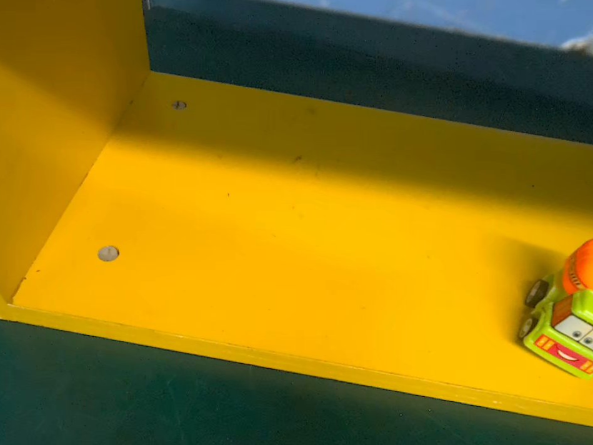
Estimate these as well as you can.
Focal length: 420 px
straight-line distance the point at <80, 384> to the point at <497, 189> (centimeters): 24
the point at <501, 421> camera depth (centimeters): 17
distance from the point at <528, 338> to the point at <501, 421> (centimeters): 3
